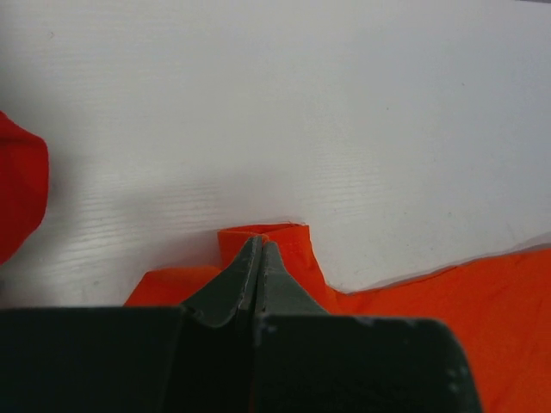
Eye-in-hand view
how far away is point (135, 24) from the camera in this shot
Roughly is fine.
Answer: 23 centimeters, roughly.
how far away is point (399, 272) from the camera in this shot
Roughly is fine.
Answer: 29 centimeters, roughly.
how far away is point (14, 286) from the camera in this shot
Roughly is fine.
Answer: 20 centimeters, roughly.
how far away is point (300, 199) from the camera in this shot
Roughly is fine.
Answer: 26 centimeters, roughly.
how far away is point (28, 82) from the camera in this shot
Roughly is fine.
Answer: 20 centimeters, roughly.
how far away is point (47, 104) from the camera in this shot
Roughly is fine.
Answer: 21 centimeters, roughly.
